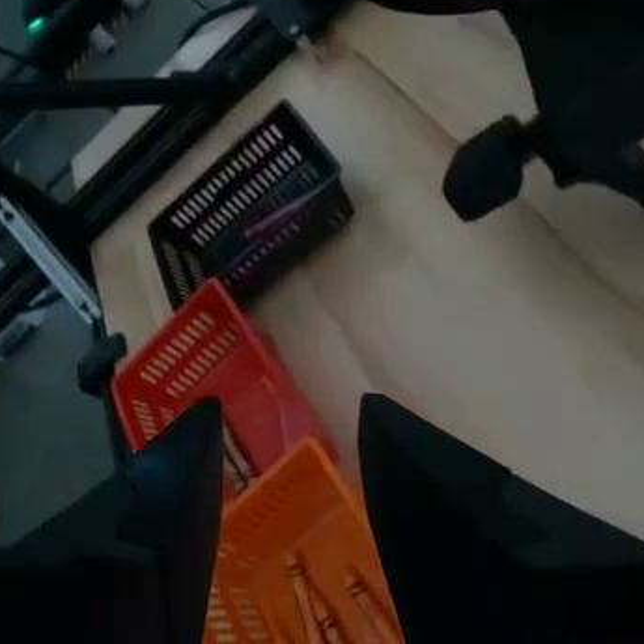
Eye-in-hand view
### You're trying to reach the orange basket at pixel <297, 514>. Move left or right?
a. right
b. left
a. right

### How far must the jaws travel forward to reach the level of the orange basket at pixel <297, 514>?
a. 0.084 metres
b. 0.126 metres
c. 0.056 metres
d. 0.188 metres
d. 0.188 metres

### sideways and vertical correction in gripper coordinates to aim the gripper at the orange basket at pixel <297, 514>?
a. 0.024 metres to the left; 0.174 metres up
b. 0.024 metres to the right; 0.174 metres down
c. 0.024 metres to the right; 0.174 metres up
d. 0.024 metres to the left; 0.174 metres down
b. 0.024 metres to the right; 0.174 metres down

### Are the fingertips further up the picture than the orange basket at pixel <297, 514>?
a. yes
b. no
a. yes

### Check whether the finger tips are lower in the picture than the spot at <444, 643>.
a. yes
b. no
b. no

